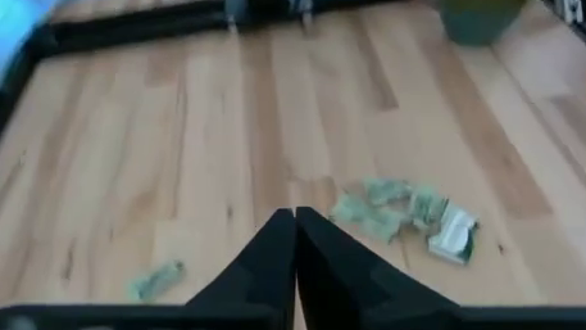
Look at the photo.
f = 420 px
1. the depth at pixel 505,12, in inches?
18.8 in.
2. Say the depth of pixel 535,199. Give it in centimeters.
37.9 cm.
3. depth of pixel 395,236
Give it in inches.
14.4 in.
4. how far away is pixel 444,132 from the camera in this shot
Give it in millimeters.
439 mm.
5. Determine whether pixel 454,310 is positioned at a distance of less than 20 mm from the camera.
Nope.
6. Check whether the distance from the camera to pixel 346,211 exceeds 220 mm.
Yep.
